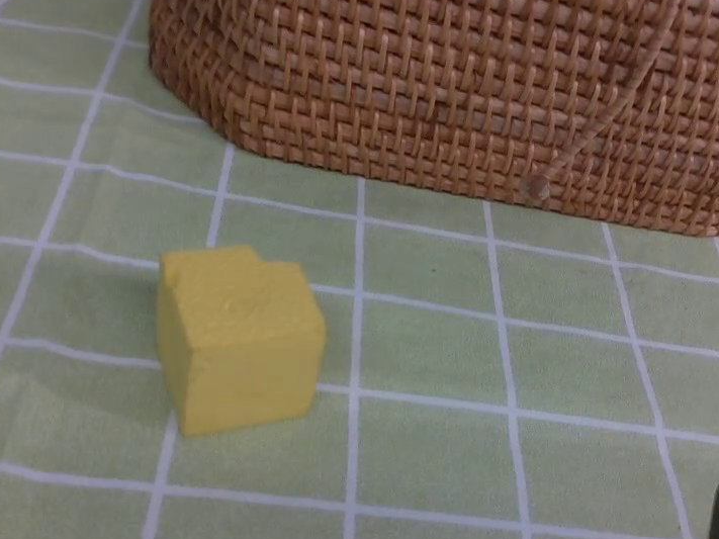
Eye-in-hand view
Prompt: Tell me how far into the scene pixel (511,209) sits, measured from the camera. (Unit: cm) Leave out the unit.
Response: 34.9

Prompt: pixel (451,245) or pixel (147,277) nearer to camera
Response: pixel (147,277)

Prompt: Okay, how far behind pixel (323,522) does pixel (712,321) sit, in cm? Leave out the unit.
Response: 10.8

